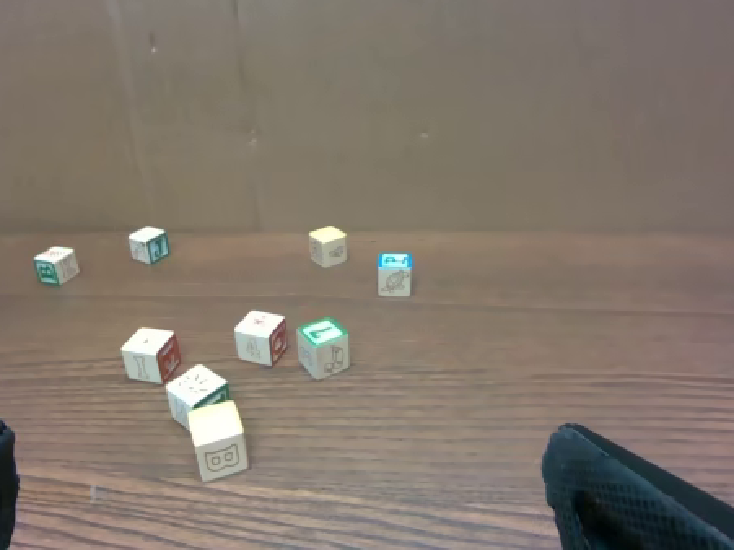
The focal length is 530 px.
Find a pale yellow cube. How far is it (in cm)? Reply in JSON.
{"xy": [217, 427], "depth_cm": 31.3}
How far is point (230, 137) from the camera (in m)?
0.61
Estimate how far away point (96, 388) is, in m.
0.40
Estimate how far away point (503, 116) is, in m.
0.55
